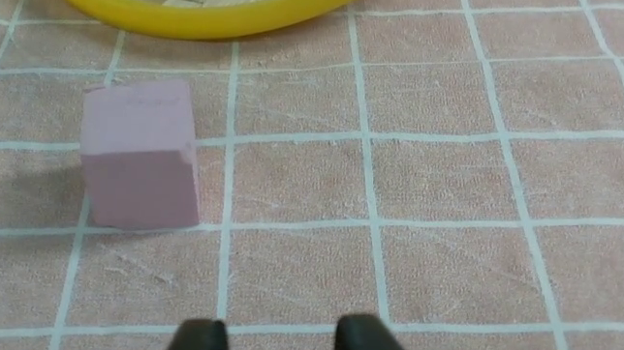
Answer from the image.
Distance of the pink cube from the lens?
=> Roughly 25.9 cm
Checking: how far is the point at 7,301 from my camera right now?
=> Roughly 26.3 cm
